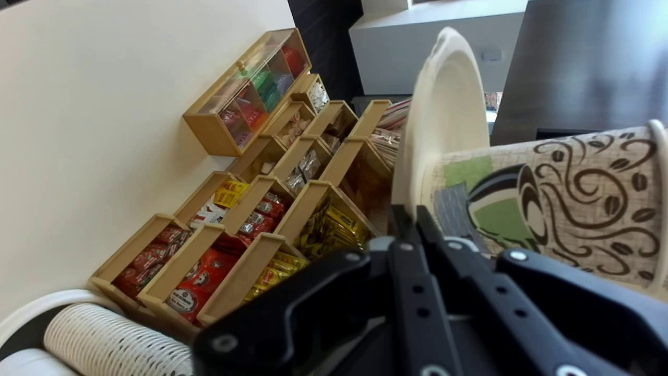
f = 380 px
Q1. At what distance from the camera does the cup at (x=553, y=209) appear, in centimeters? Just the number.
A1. 18.5

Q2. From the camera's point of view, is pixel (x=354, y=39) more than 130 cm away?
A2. yes

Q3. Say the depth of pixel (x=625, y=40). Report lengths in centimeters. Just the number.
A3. 60.3

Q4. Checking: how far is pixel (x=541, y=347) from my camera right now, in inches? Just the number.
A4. 2.9

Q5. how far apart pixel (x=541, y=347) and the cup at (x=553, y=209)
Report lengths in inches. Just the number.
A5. 5.1

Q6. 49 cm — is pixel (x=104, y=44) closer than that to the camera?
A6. no

